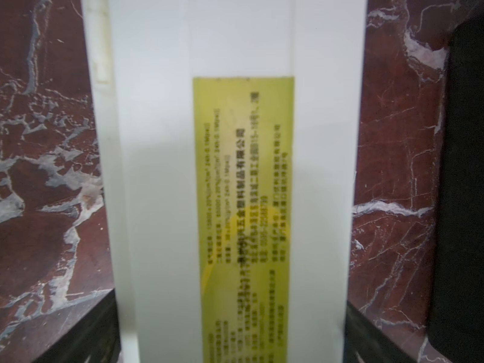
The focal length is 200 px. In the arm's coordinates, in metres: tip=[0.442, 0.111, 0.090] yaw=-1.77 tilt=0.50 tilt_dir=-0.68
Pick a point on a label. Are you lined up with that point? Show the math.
Label: pixel (243, 204)
Where the gripper would land: (223, 294)
Error right in the picture ≈ -0.002 m
Error up in the picture ≈ 0.045 m
Picture right, in the arm's axes = (cos(yaw), sin(yaw)) = (cos(-1.77), sin(-1.77)) = (-0.198, -0.980)
Picture up, in the arm's axes = (-sin(yaw), cos(yaw)) = (0.980, -0.198)
Move = error right × picture right + error up × picture up = -0.002 × (-0.198, -0.980) + 0.045 × (0.980, -0.198) = (0.044, -0.007) m
New position = tip + move = (0.442, 0.111) + (0.044, -0.007) = (0.486, 0.104) m
Distance to move = √(0.044² + (-0.007)²) = 0.045 m
Lined up (within 0.02 m)? 0.045 ≥ 0.02, so no
